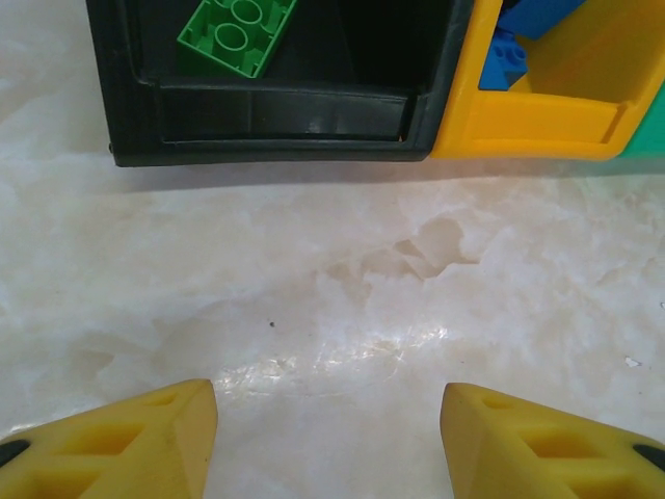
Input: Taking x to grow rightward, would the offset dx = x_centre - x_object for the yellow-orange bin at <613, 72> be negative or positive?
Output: Negative.
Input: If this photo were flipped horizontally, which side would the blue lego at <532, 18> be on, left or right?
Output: Left.
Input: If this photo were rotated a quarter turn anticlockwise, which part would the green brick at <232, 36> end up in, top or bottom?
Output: Bottom.
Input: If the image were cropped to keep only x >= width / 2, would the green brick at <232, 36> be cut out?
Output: Yes.
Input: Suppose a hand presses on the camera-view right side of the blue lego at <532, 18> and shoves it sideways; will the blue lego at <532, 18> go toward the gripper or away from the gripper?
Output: Toward the gripper.
